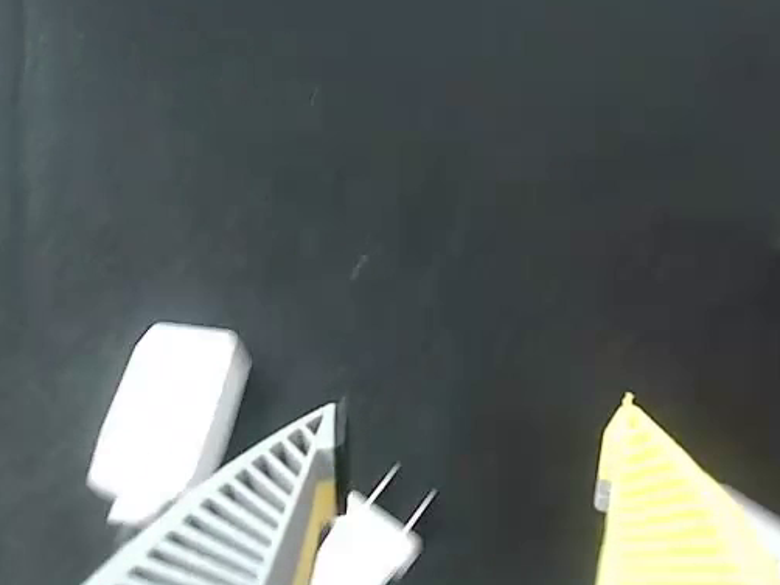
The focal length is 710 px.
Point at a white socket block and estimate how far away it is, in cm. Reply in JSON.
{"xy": [171, 406], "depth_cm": 20.6}
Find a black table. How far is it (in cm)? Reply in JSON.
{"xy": [412, 165], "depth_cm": 27.1}
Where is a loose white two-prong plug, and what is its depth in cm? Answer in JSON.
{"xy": [362, 543], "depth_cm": 19.6}
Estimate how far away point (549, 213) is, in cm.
25.5
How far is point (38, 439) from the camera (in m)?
0.223
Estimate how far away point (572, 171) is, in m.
0.264
